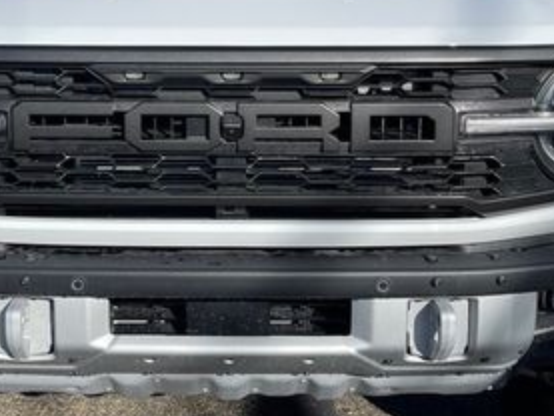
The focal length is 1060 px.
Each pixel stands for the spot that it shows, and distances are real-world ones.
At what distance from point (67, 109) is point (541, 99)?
103cm

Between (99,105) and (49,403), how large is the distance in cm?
164

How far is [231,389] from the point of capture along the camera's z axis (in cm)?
243

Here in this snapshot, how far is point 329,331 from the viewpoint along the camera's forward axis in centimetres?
238

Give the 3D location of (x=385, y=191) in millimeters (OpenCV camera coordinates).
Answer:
(231, -38, 2317)

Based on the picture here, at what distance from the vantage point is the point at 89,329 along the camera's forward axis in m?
2.27

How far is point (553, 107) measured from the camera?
238 centimetres

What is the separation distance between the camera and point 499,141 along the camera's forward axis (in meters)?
2.33

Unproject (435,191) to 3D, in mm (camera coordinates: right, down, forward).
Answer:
(341, -39, 2339)

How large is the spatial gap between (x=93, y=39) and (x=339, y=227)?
2.17ft

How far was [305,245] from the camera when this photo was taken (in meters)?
2.29

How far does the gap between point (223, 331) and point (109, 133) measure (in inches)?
19.2

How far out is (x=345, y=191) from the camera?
231 centimetres

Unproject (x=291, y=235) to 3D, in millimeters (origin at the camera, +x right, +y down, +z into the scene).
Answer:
(29, 56, 2289)

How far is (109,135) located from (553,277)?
38.8 inches

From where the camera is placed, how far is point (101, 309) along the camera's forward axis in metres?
2.27

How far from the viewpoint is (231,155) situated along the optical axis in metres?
2.26

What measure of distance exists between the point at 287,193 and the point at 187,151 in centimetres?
23
